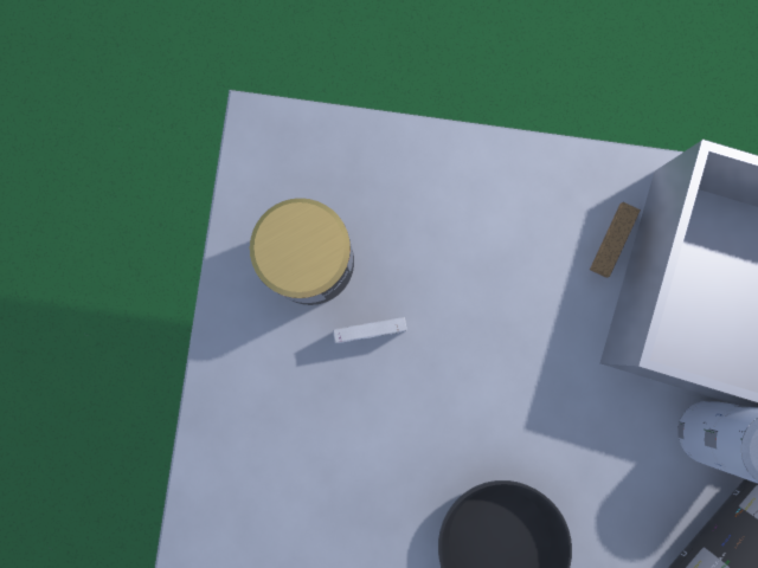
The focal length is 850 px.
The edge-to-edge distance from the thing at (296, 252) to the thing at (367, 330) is 25mm.
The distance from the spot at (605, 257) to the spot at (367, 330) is 213mm.
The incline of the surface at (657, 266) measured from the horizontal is 90°.
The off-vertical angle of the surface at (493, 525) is 90°.
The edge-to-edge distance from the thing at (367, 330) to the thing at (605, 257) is 165mm.
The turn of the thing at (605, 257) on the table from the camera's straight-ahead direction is 26°.
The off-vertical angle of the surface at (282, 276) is 90°.
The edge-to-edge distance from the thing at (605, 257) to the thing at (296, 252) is 201mm.
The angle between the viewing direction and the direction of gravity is 4°.
